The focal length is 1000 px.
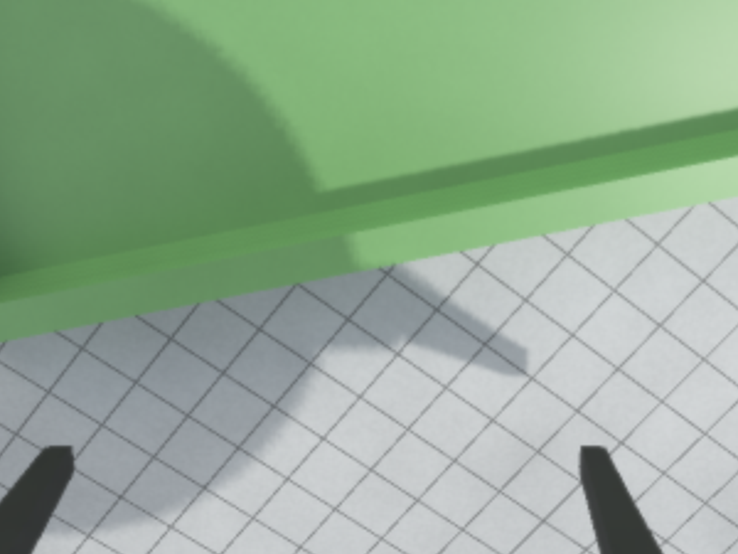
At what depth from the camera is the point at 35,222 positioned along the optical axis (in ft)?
0.446

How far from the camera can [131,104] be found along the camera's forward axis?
0.129m

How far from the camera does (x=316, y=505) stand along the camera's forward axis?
157 millimetres

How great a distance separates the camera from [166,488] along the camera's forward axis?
15.6 cm

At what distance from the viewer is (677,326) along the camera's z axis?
0.142m
